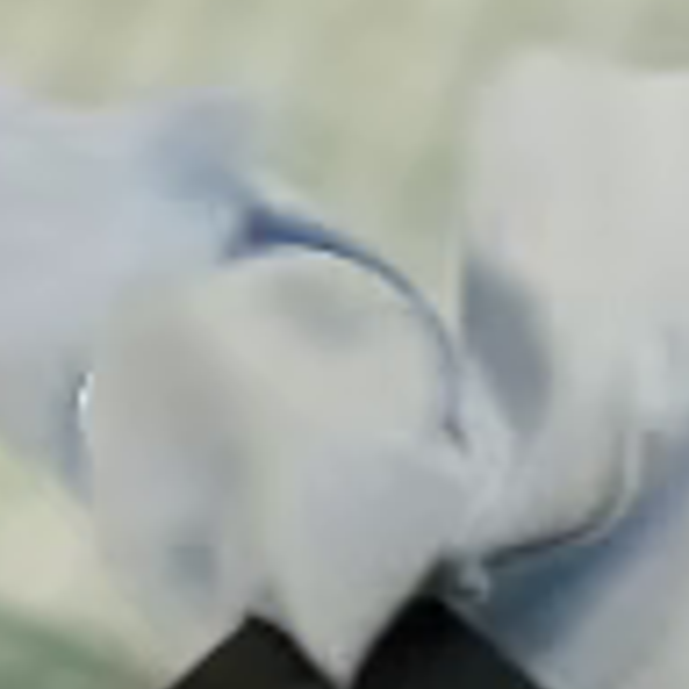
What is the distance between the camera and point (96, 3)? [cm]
Point (96, 3) sits about 77.8cm away.

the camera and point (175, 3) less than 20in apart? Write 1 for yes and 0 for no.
0

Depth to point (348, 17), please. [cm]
The camera is 69.6cm from point (348, 17).

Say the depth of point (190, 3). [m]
Roughly 0.747m.

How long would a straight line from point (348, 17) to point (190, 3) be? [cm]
About 9.0cm apart.

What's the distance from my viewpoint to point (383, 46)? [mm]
About 682mm from the camera.

